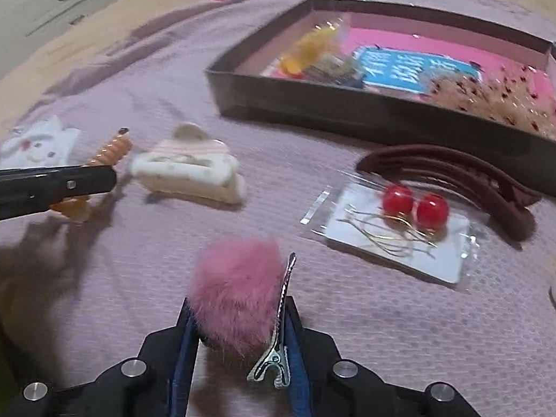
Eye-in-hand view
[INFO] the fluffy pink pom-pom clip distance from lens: 98 mm.
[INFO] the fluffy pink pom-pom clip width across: 29 mm.
